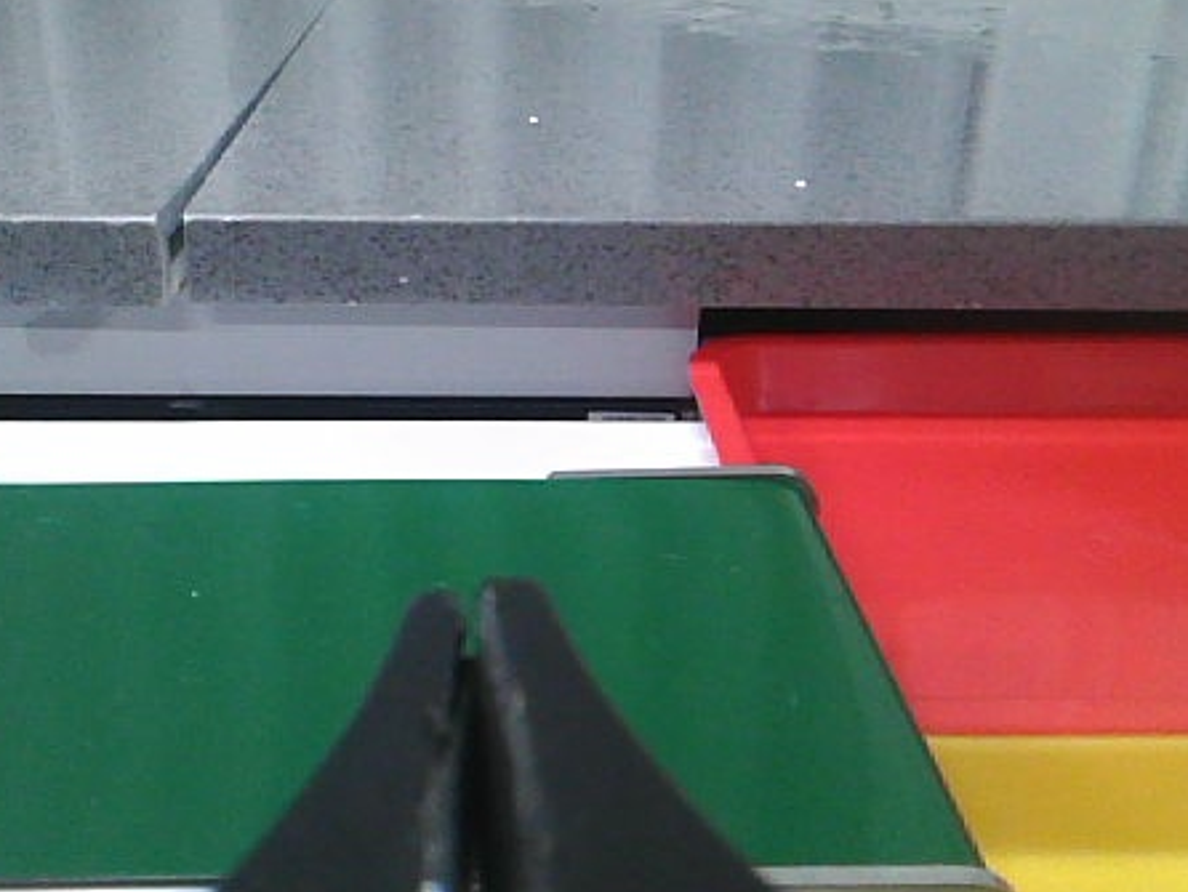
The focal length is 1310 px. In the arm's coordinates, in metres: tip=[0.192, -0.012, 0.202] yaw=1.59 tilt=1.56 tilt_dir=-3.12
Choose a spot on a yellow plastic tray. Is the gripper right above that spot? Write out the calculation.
Yellow plastic tray: at (1162, 856)
Spot straight below the gripper: below the picture
Gap right in the picture ~ 0.173 m
Gap up in the picture ~ 0.174 m
Picture right, in the arm's axes = (cos(yaw), sin(yaw)) = (cos(1.59), sin(1.59)) = (-0.019, 1.000)
Picture up, in the arm's axes = (-sin(yaw), cos(yaw)) = (-1.000, -0.019)
Move = gap right * picture right + gap up * picture up = 0.173 * (-0.019, 1.000) + 0.174 * (-1.000, -0.019) = (-0.177, 0.170) m
Target = tip + move = (0.192, -0.012) + (-0.177, 0.170) = (0.015, 0.158) m
Distance to move = sqrt((-0.177)**2 + 0.170**2) = 0.245 m
Lined up (within 0.02 m)? 0.245 >= 0.02, so no
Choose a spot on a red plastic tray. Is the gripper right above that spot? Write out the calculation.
Red plastic tray: at (1074, 523)
Spot straight below the gripper: below the picture
Gap right in the picture ~ 0.219 m
Gap up in the picture ~ 0.338 m
Picture right, in the arm's axes = (cos(yaw), sin(yaw)) = (cos(1.59), sin(1.59)) = (-0.019, 1.000)
Picture up, in the arm's axes = (-sin(yaw), cos(yaw)) = (-1.000, -0.019)
Move = gap right * picture right + gap up * picture up = 0.219 * (-0.019, 1.000) + 0.338 * (-1.000, -0.019) = (-0.342, 0.213) m
Target = tip + move = (0.192, -0.012) + (-0.342, 0.213) = (-0.150, 0.201) m
Distance to move = sqrt((-0.342)**2 + 0.213**2) = 0.403 m
Lined up (within 0.02 m)? 0.403 >= 0.02, so no
